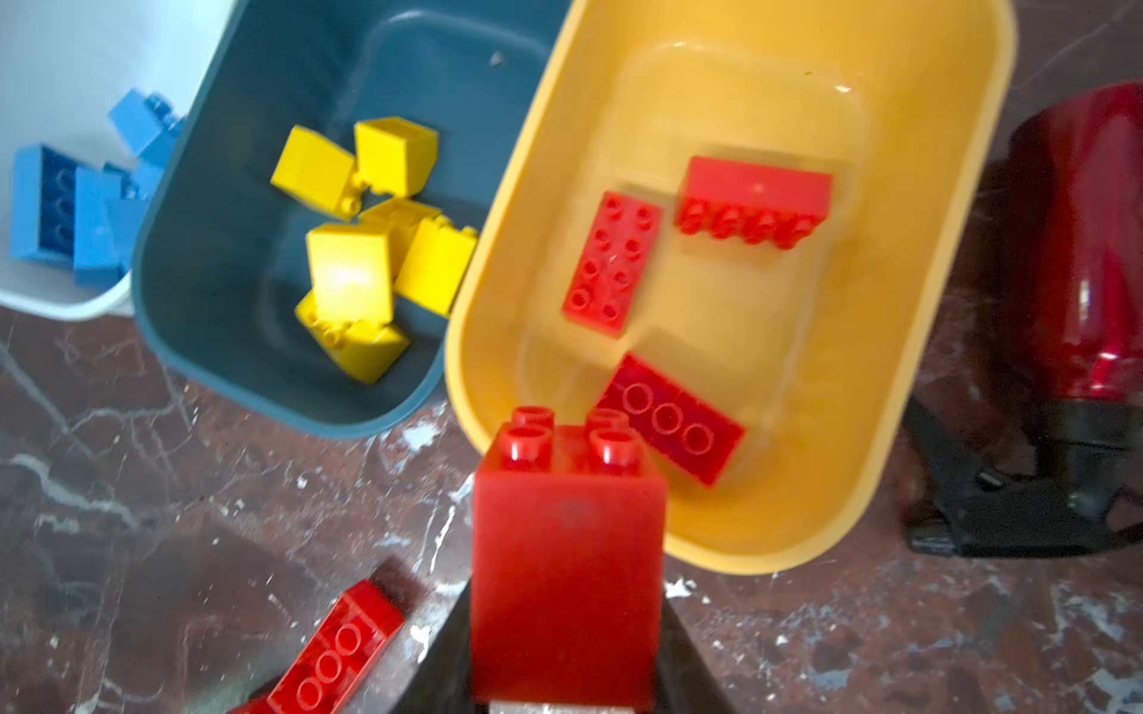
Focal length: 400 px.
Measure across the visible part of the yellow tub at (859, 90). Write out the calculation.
Real size ≈ 16.4 cm
Edge pixels: (507, 170), (935, 310)
Apparent size = √((935 − 507)² + (310 − 170)²) = 450 px
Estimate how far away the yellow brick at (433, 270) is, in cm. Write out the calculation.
Real size ≈ 4.1 cm
Edge pixels: (419, 305), (452, 226)
Apparent size = √((452 − 419)² + (305 − 226)²) = 86 px
Depth = focal length × real size ÷ apparent size = 400 × 4.1 ÷ 86 = 19.1 cm
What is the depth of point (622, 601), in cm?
6.9
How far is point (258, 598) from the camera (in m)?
0.235
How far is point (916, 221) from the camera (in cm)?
15.9
